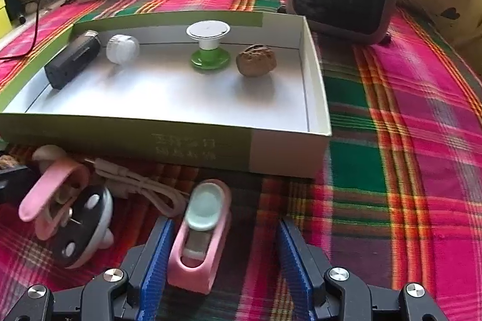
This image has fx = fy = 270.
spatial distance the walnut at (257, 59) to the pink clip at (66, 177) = 14.8 centimetres
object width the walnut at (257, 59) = 2.9 centimetres
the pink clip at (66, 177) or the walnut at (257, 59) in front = the pink clip
